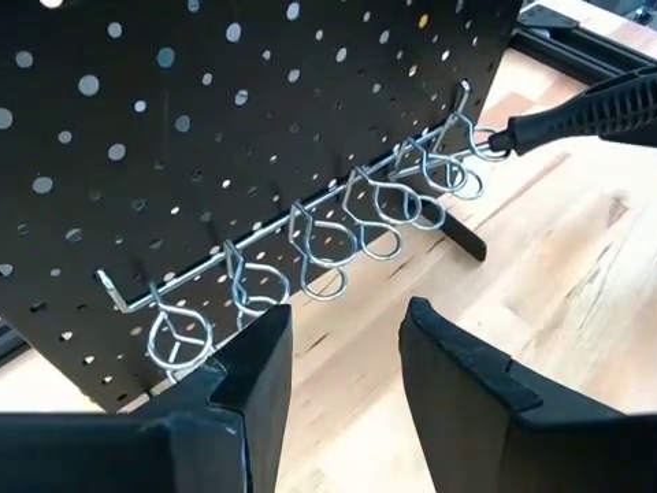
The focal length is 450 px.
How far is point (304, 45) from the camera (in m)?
0.176
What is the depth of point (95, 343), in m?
0.208
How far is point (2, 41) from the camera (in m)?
0.113
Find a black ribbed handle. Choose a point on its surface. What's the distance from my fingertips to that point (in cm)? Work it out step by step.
Where the fingertips would meet: pixel (347, 328), depth ≈ 11.0 cm
Black ribbed handle: pixel (633, 100), depth ≈ 22.9 cm
Forward = object depth − fingertip depth = 22.9 − 11.0 = 11.9 cm
Right of the fingertips ≈ 16.1 cm
Down from the fingertips ≈ -9.7 cm
Distance = √(forward² + right² + down²) = √(11.9² + 16.1² + (-9.7)²) = 22.2 cm
